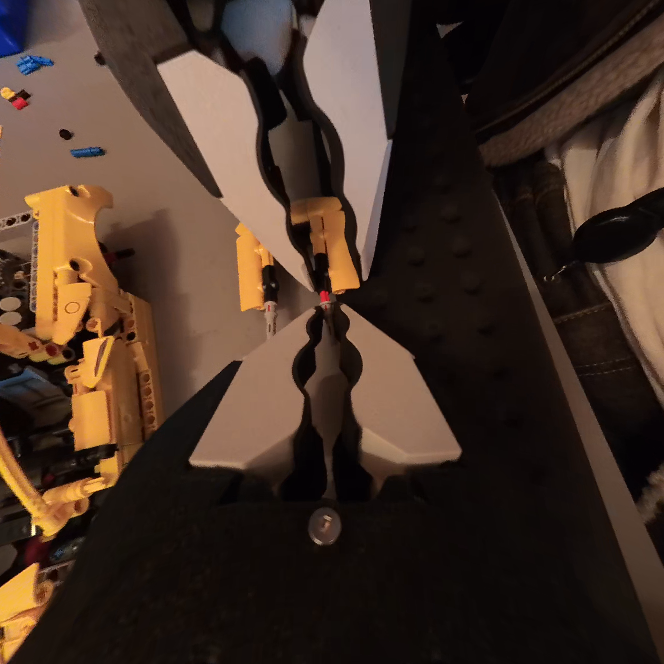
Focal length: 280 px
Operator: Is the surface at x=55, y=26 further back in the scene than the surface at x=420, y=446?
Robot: yes
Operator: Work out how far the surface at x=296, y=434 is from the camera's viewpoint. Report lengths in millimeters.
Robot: Roughly 70 mm.
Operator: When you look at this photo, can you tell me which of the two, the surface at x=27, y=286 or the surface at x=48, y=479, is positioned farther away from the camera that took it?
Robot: That's the surface at x=27, y=286.
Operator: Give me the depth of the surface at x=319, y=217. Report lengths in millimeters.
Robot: Around 158 mm.
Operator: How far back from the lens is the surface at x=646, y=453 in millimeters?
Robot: It's roughly 168 mm from the lens.
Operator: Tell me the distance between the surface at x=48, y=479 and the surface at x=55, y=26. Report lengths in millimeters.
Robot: Straight line: 415 mm.
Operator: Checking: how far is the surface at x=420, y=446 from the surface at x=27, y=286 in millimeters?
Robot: Roughly 215 mm in a straight line.
